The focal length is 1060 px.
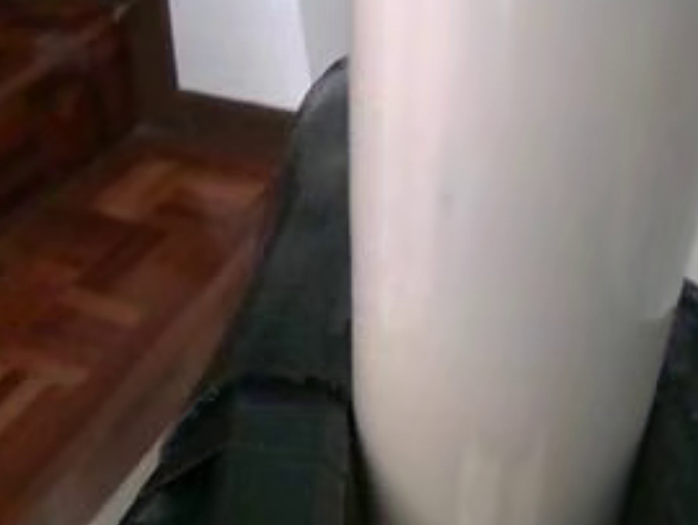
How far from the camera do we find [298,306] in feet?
0.250

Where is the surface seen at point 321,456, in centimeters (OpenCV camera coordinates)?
(-0.2, 1.2, 6.6)

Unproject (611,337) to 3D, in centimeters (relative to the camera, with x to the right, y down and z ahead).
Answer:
(1.6, 0.5, 6.3)

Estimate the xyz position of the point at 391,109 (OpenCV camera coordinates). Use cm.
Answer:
(0.2, -0.9, 5.8)

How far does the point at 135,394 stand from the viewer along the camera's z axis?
0.996m

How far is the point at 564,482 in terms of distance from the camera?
0.069m

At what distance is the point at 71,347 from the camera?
1025 millimetres

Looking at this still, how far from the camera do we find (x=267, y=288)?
7.9 cm

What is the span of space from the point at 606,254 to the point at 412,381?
0.015 meters

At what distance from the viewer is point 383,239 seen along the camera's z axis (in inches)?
2.47

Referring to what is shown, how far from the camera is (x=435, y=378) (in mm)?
65

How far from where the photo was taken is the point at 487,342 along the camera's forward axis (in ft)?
0.203

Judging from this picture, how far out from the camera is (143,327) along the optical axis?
1.044 meters
